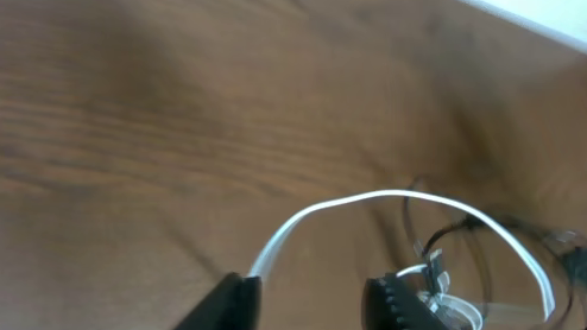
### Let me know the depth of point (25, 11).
0.32 m

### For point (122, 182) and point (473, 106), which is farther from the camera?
point (473, 106)

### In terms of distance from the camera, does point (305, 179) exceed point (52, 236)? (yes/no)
yes

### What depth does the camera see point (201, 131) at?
0.36 m

